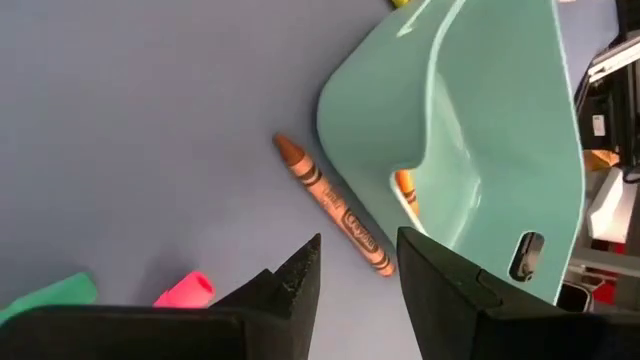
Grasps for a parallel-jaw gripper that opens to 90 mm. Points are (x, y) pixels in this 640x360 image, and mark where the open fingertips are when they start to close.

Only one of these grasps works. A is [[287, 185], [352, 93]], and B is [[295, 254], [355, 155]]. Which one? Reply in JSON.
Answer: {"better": "B", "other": "blocked"}

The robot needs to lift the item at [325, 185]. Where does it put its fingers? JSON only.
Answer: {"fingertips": [[322, 247], [359, 193]]}

